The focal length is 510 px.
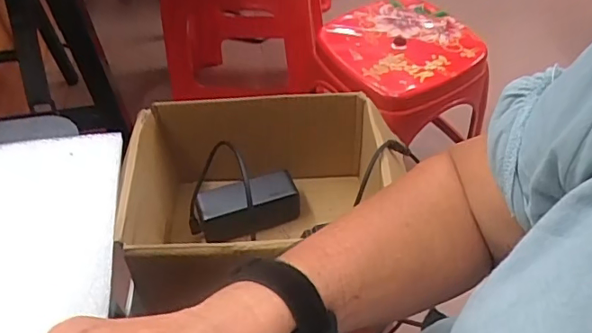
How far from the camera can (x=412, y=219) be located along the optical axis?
13.01 inches

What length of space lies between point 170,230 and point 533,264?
1.582ft

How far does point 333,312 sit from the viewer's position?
0.905 ft

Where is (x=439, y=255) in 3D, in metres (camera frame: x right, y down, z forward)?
(0.091, 0.056, 0.325)

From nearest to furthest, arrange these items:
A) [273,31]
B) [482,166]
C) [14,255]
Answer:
[14,255]
[482,166]
[273,31]

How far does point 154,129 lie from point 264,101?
0.139 meters

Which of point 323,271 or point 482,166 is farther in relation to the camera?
point 482,166

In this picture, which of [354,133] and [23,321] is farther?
[354,133]

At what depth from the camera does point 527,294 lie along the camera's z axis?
0.235m

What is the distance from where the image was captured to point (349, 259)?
0.295 meters

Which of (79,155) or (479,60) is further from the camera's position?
(479,60)

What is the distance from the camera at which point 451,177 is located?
0.356 metres

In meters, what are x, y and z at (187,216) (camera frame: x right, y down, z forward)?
(-0.142, 0.065, 0.672)

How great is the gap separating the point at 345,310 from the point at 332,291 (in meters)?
0.018

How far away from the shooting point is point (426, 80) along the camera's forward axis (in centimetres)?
90.2

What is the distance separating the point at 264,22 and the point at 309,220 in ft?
2.642

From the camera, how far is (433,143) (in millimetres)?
1144

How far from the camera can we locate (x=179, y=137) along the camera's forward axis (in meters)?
0.677

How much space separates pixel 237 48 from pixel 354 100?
0.969 meters

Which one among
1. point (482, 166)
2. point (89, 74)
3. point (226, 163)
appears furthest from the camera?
point (226, 163)

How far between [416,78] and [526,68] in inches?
65.03

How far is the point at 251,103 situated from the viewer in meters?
0.636

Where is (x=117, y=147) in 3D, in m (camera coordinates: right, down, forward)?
(-0.124, -0.013, 0.358)
